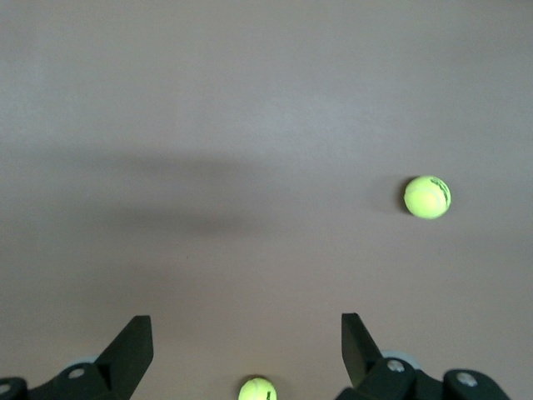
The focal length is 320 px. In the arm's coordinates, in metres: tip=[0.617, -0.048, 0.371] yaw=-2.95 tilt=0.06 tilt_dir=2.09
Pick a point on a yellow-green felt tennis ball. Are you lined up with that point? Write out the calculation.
Yellow-green felt tennis ball: pixel (428, 196)
Spot straight below the gripper: (255, 199)
Gap right in the image ~ 0.260 m
Gap up in the image ~ 0.011 m
Image right, in the arm's axes = (cos(yaw), sin(yaw)) = (cos(-2.95), sin(-2.95)) = (-0.982, -0.190)
Image up, in the arm's axes = (-sin(yaw), cos(yaw)) = (0.190, -0.982)
Move = gap right * image right + gap up * image up = 0.260 * (-0.982, -0.190) + 0.011 * (0.190, -0.982) = (-0.253, -0.060) m
Goal = tip + move = (0.617, -0.048) + (-0.253, -0.060) = (0.364, -0.108) m
Distance to move = sqrt((-0.253)**2 + (-0.060)**2) = 0.260 m
Lined up (within 0.02 m)? 0.260 >= 0.02, so no
